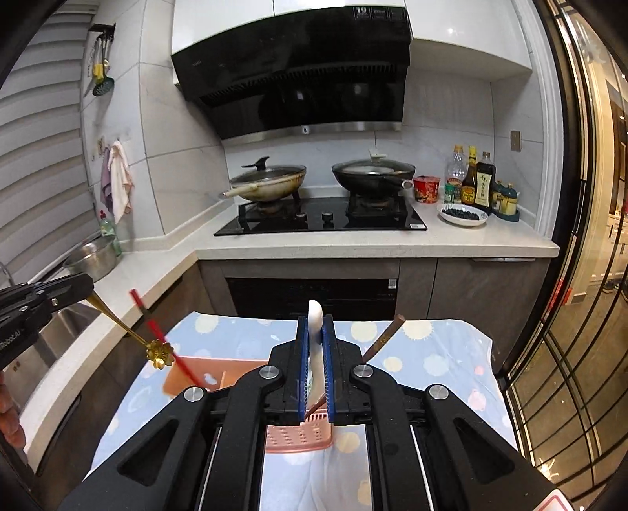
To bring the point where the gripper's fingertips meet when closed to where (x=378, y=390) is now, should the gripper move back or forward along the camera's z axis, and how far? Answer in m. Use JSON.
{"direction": "back", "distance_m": 0.065}

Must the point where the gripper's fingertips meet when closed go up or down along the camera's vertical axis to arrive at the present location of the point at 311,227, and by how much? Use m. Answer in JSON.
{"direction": "up", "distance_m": 0.162}

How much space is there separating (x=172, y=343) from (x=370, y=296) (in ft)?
1.934

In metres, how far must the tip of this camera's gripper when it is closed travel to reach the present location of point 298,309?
0.727

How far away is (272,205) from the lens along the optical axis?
976 millimetres

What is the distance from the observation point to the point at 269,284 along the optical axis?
80.7 cm

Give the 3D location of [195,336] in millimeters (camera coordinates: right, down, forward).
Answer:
(-264, 157, 473)

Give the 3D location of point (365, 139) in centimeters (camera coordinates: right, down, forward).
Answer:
(23.7, -59.5, 103.5)

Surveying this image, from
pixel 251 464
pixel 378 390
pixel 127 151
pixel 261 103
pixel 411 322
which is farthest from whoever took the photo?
pixel 261 103

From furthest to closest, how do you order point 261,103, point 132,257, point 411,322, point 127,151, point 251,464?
point 261,103 > point 132,257 > point 127,151 > point 411,322 > point 251,464

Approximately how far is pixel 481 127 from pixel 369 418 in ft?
4.510

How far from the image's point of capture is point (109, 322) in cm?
43.5

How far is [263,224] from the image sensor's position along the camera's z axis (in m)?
0.886

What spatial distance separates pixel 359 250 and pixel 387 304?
0.743ft

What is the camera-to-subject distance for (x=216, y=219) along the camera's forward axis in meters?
1.052

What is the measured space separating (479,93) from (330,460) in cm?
148.1

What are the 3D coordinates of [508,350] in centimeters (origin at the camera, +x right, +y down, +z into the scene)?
(89.8, 40.1, 82.0)

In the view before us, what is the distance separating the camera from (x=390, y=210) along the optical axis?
0.861m

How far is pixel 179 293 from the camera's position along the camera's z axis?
0.698 metres

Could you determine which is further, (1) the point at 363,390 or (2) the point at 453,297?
(2) the point at 453,297

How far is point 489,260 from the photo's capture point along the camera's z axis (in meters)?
0.622

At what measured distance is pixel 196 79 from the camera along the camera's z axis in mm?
670

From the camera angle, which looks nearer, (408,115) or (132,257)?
(132,257)

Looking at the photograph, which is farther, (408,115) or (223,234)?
(408,115)

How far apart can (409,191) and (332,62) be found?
2.207ft

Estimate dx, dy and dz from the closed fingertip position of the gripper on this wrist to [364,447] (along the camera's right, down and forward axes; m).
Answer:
(0.066, 0.214, 0.130)

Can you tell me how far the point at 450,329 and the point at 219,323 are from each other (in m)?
0.488
